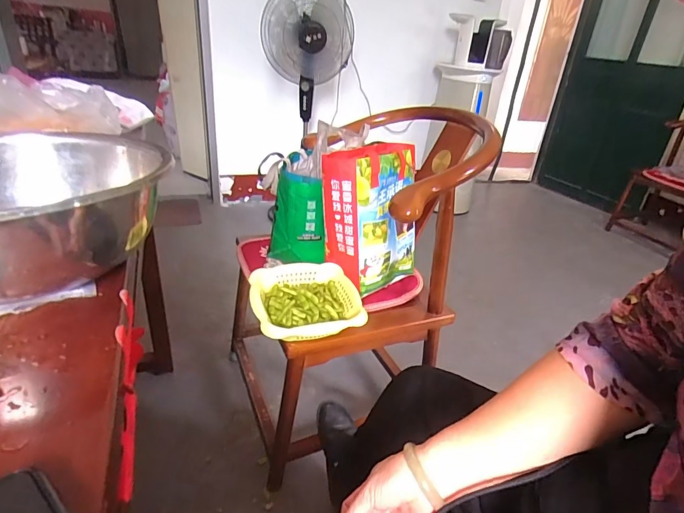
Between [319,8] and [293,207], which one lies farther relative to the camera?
[319,8]

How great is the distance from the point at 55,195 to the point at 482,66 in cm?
241.0

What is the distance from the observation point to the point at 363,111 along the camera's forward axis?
2.427 meters

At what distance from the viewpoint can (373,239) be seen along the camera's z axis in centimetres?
87.5

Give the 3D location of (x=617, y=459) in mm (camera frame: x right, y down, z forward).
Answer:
(232, 171, 323)

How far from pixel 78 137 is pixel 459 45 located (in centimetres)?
220.1

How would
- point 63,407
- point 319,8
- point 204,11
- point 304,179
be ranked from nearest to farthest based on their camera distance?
1. point 63,407
2. point 304,179
3. point 319,8
4. point 204,11

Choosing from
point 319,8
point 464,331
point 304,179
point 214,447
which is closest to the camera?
point 304,179

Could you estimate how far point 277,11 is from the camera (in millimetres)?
1655

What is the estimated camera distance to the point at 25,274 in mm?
337

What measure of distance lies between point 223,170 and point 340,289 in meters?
1.988

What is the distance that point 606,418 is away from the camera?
334 mm

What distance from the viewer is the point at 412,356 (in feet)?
3.990

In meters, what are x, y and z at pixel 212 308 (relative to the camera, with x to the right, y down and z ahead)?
(-0.467, 0.192, 1.533)

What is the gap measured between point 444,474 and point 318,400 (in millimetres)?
924

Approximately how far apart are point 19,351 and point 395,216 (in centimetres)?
54.9

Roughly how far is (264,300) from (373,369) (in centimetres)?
62.3

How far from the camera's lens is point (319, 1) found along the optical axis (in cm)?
175.3

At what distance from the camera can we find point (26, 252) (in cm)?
33.7

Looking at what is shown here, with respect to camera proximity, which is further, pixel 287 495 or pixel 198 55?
pixel 198 55

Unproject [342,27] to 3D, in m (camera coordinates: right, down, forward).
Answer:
(0.009, -1.008, 1.797)

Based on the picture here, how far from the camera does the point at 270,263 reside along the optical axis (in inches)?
41.82
